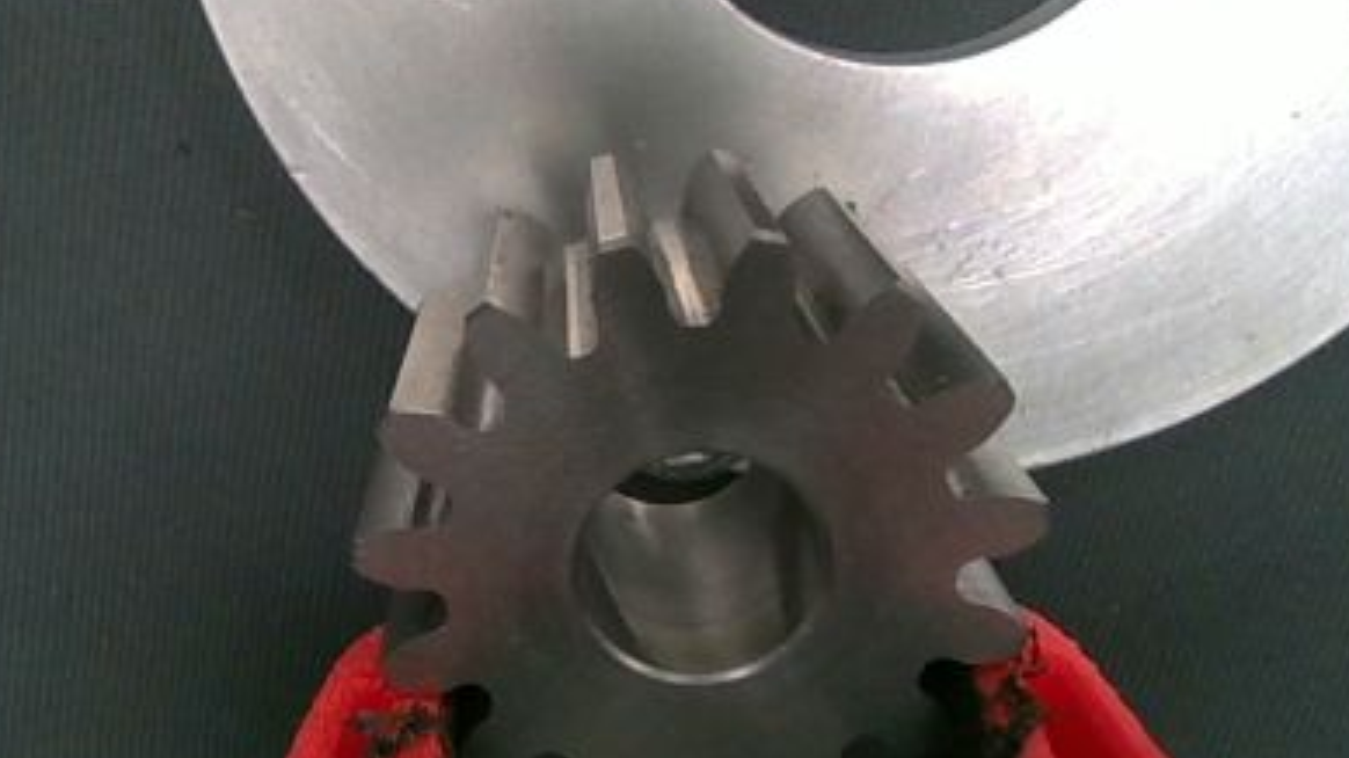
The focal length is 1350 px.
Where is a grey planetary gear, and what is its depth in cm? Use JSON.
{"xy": [690, 512], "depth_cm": 9.8}
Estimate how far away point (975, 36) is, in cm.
12.8
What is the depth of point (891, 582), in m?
0.080
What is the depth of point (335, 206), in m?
0.128
